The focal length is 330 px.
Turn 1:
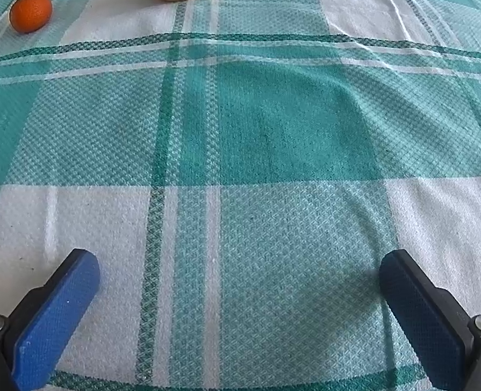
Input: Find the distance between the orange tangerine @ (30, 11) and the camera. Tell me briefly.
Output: It's 17.4 cm away.
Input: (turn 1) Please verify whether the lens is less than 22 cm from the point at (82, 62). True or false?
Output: true
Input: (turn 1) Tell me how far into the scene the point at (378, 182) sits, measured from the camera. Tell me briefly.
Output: Approximately 13.1 cm.
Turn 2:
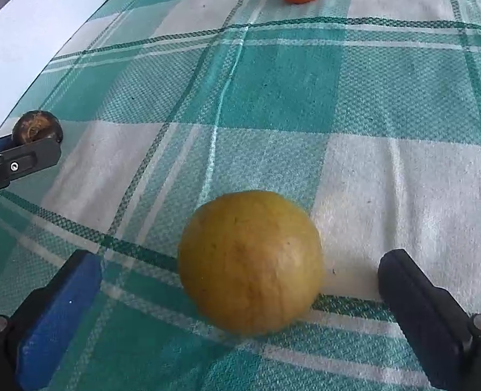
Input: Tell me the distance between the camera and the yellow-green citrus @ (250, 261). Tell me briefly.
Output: It's roughly 9.2 cm from the lens.
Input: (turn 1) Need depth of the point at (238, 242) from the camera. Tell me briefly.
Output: 12.0 cm from the camera.
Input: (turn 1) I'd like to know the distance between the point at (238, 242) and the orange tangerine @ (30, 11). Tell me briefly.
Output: Around 21.4 cm.
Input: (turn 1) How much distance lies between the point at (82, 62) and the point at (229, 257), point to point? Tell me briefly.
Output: Just about 14.2 cm.
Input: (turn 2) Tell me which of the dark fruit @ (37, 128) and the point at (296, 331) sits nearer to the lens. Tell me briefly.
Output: The point at (296, 331), it seems.
